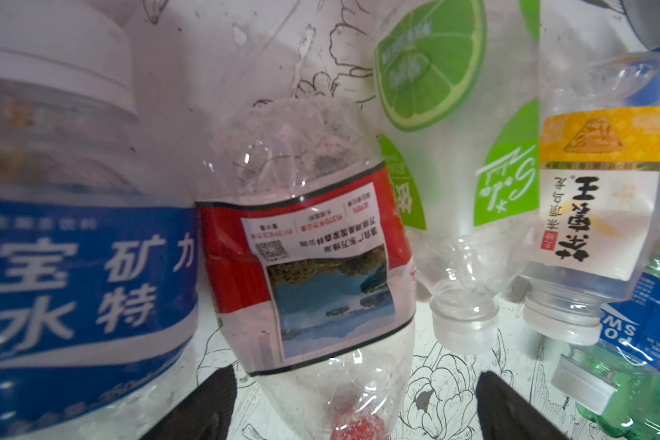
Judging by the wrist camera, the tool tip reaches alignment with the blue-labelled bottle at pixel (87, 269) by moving up.
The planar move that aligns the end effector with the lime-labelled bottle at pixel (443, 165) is 3.0 centimetres to the right and 6.6 centimetres up.
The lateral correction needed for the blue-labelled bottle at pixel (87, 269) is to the left.
